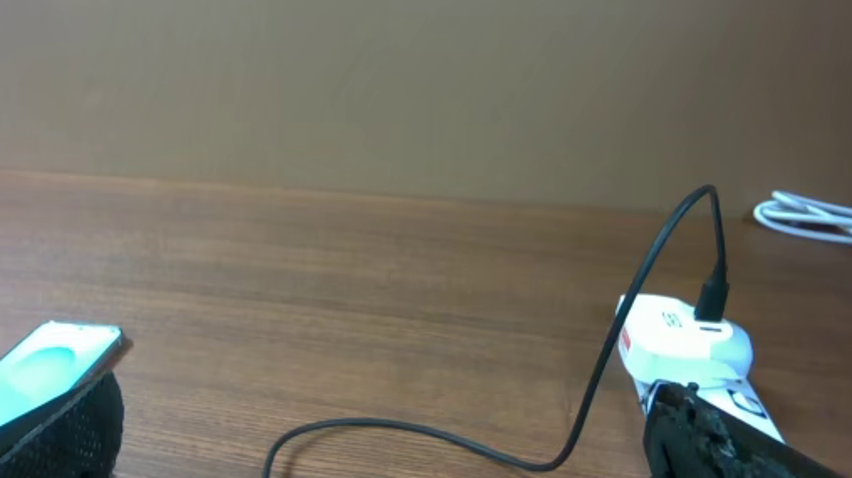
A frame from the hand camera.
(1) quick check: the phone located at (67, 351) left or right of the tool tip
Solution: Easy: left.
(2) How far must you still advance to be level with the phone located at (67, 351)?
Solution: About 0.228 metres.
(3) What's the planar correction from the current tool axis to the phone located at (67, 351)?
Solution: You'd move 0.223 metres left and 0.176 metres down.
